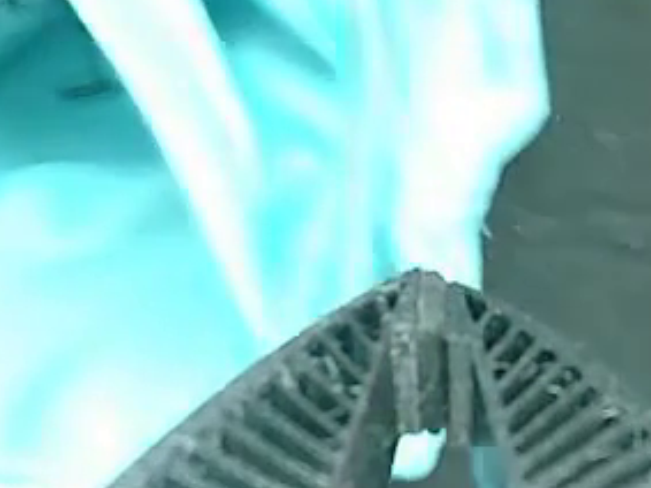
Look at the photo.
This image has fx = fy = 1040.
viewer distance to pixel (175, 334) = 18.2 cm
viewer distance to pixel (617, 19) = 19.7 cm
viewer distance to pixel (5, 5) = 18.1 cm
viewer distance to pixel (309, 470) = 9.9 cm
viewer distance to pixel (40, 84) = 19.4 cm
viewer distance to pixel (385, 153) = 17.6 cm
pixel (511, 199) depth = 20.3 cm
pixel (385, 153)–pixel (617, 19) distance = 5.9 cm
